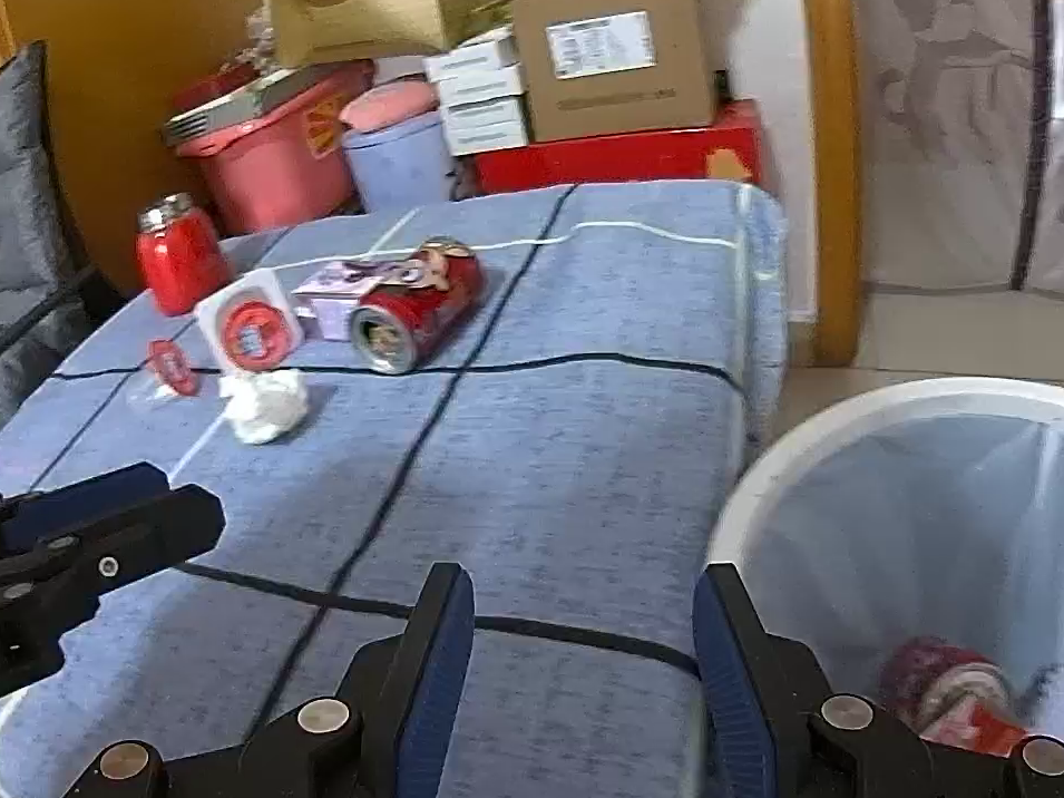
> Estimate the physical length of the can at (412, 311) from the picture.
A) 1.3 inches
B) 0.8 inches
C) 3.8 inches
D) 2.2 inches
C) 3.8 inches
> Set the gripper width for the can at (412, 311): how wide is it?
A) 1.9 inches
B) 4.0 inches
A) 1.9 inches
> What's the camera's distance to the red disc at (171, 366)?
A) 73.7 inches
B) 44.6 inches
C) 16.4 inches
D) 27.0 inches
C) 16.4 inches
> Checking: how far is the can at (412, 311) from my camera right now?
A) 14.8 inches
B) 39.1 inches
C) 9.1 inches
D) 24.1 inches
A) 14.8 inches
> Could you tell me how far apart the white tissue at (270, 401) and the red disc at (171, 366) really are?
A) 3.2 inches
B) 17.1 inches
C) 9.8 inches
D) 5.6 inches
D) 5.6 inches
